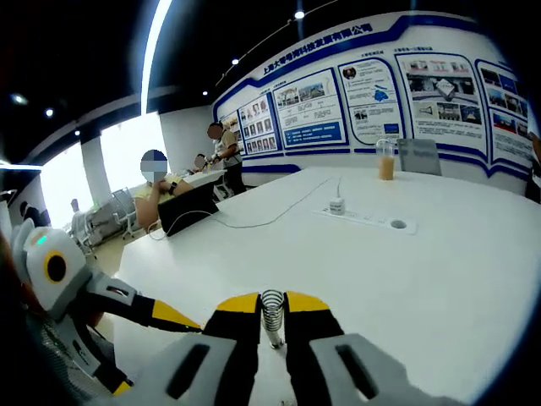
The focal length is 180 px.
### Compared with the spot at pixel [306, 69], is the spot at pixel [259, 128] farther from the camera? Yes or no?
yes

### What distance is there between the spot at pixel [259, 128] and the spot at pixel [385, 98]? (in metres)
2.36

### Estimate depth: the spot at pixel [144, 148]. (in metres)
3.30

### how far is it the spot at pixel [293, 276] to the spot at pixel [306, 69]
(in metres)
2.65

